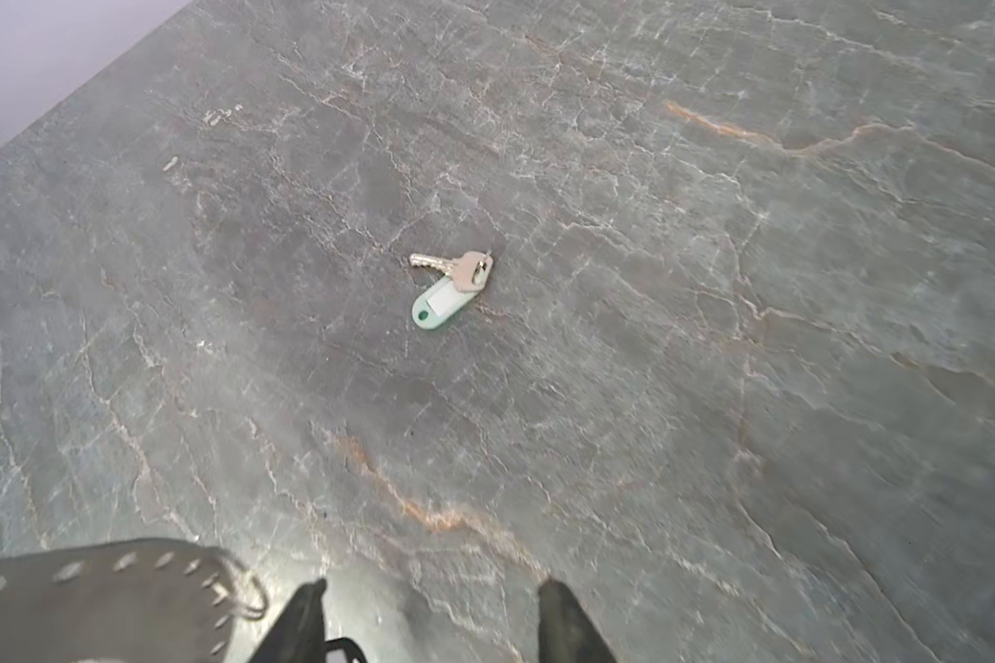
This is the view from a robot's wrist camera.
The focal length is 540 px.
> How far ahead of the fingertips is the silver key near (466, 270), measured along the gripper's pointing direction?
22.8 cm
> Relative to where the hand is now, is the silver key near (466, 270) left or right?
right
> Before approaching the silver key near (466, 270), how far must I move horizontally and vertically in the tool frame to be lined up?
right by 2.5 cm / down by 3.4 cm
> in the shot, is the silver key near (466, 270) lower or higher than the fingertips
higher
